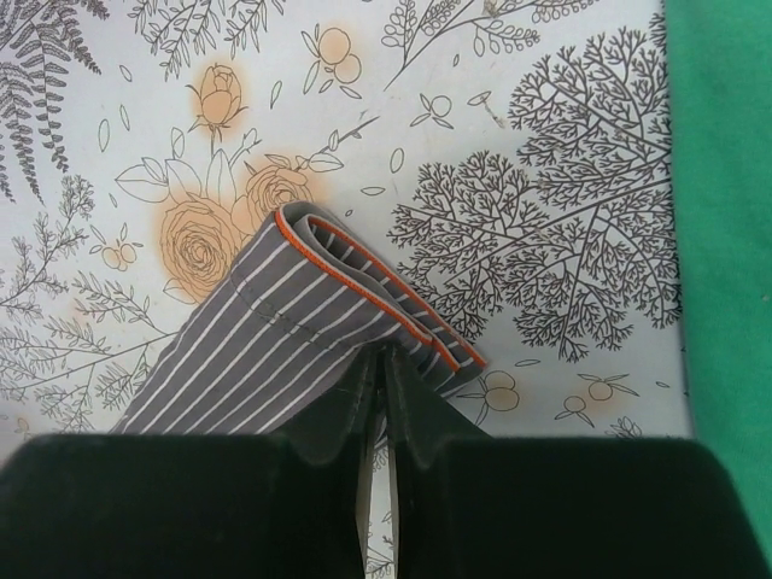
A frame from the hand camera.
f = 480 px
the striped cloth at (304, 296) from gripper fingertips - 3.1 cm
